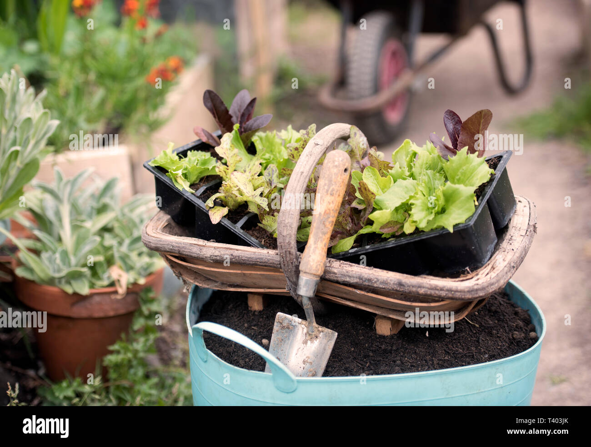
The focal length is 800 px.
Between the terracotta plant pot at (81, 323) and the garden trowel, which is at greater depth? The terracotta plant pot, I'd say.
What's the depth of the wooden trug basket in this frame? 87.8 centimeters.
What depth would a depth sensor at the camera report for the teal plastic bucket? The teal plastic bucket sits about 86.7 centimeters away.
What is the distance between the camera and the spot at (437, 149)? The depth is 93.7 centimeters.
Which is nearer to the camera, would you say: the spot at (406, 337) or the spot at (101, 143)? The spot at (406, 337) is closer.
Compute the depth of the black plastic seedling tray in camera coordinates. About 90.7 centimeters.
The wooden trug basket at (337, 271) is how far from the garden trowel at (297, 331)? They're about 10.5 centimeters apart.
